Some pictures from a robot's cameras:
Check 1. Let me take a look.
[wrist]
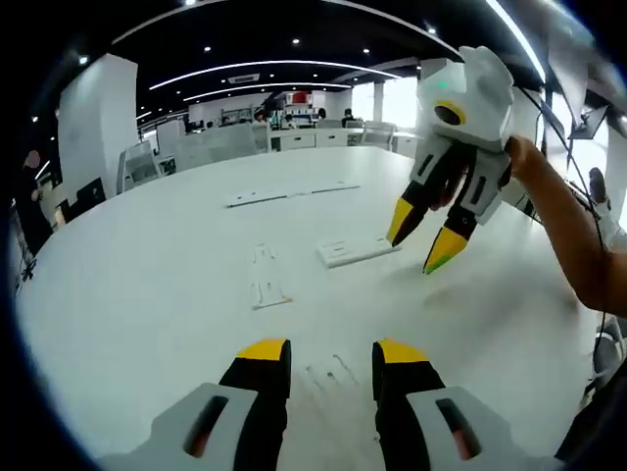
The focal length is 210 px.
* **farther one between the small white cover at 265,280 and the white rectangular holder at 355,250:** The white rectangular holder.
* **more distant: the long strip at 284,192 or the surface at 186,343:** The long strip at 284,192.
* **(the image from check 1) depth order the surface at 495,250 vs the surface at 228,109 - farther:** The surface at 228,109.
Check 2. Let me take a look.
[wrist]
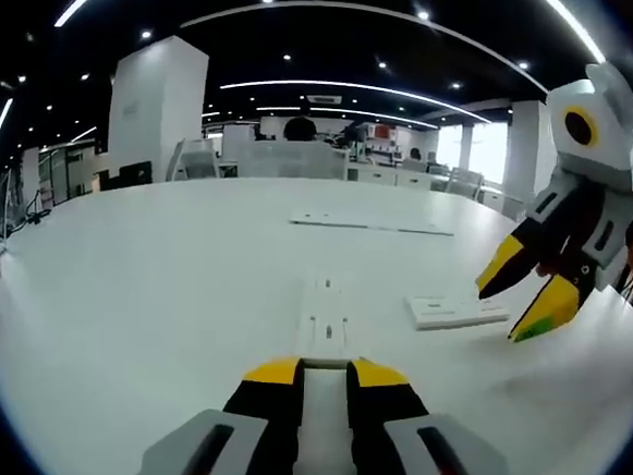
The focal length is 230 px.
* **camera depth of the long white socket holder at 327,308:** 175 millimeters.
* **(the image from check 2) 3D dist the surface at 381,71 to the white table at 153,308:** 5060 millimeters.
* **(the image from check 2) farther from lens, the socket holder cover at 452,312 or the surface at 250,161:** The surface at 250,161.
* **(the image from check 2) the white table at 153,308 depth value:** 150 millimeters.
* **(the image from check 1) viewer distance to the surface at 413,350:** 87 millimeters.
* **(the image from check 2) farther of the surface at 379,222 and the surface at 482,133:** The surface at 482,133.
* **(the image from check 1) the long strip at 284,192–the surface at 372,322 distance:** 336 millimeters.
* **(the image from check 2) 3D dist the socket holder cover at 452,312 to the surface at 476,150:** 6104 millimeters.
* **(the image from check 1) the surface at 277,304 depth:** 186 millimeters.
